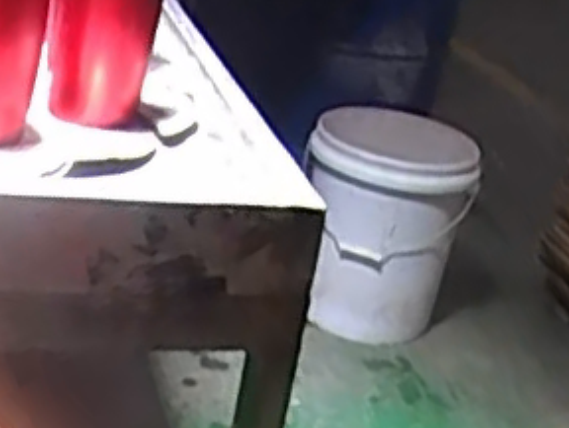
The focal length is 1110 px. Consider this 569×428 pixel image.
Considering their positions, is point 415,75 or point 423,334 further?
point 415,75

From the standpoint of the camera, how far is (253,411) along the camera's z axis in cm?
85.3

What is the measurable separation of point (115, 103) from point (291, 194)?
0.167 m

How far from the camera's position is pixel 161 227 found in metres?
0.742

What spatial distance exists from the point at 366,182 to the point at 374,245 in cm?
11.3

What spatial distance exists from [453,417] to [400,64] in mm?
841

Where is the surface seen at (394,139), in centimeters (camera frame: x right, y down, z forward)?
(19.6, -13.4, 197.6)

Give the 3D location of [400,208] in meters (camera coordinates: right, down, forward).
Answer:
(0.199, -0.010, 1.906)

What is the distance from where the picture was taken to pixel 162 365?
182.2 centimetres

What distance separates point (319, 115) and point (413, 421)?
22.80 inches

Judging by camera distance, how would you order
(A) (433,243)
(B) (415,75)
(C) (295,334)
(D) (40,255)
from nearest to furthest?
(D) (40,255) → (C) (295,334) → (A) (433,243) → (B) (415,75)

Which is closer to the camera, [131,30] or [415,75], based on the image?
[131,30]

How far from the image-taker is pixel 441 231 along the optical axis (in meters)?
1.943

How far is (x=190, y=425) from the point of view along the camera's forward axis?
1.735m

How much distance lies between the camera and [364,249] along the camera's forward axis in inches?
76.99

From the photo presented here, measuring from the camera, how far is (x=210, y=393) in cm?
178.9

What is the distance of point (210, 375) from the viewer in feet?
6.011

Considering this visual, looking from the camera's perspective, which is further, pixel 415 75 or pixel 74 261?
pixel 415 75

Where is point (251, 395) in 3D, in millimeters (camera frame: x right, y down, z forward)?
(-25, 138, 845)

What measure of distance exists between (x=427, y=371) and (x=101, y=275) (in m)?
1.314

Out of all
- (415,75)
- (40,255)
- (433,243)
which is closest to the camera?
(40,255)

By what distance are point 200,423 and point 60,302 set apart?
1.031 m

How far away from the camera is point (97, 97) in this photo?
2.856ft
